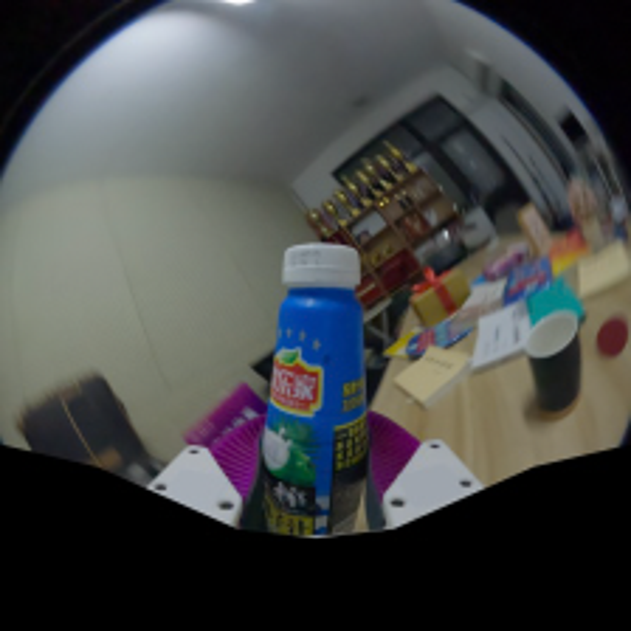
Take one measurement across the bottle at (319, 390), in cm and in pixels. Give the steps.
True span ≈ 3.8 cm
Opposite edges: (271, 390), (364, 390)
Apparent span = 364 − 271 = 93 px
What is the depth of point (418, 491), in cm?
6.2
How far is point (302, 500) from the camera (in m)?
0.09
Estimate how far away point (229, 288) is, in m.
1.88
